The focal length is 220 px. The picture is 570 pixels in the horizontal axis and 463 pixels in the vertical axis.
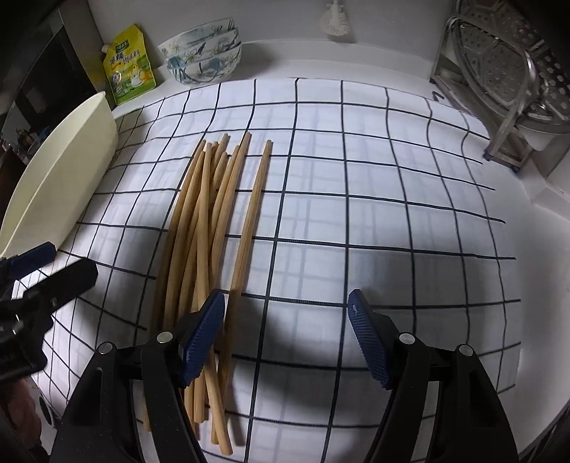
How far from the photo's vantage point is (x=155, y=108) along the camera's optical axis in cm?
22.2

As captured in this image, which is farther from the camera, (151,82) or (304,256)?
(151,82)

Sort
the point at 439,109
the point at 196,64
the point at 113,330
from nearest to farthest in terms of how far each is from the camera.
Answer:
the point at 113,330, the point at 439,109, the point at 196,64

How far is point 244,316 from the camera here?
125 millimetres

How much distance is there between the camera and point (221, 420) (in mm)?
90

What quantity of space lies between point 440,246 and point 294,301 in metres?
0.11

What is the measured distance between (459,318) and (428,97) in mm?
313

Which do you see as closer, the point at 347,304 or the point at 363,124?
the point at 347,304

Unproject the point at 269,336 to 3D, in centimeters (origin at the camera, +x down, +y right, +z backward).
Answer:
(5.5, -1.0, -12.0)

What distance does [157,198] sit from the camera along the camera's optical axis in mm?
168

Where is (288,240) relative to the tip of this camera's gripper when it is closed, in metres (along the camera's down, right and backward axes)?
(-0.038, 0.000, -0.014)

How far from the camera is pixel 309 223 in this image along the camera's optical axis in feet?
0.48

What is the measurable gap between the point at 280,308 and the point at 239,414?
0.240 ft

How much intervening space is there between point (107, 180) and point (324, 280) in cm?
26.5

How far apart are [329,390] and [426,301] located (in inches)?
3.25

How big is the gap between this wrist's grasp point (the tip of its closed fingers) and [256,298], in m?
0.02

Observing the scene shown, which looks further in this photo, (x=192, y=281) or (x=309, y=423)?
(x=192, y=281)

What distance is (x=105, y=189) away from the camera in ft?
0.60

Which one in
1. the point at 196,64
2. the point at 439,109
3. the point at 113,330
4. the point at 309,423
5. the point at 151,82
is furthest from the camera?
the point at 151,82

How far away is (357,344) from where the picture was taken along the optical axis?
0.372ft

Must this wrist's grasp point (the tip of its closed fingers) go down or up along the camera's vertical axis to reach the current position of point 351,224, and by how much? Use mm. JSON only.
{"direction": "up", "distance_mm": 49}

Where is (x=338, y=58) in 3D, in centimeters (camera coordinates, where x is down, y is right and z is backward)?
(-31.7, 8.9, -27.0)

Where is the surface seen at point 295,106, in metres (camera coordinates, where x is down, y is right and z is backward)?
(-0.141, 0.010, -0.195)

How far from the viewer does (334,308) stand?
0.12 metres

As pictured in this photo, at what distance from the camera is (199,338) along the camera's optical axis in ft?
0.27

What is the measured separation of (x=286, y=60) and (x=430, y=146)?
286 mm

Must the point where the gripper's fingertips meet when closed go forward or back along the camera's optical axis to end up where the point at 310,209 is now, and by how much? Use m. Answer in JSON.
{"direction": "forward", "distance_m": 0.023}
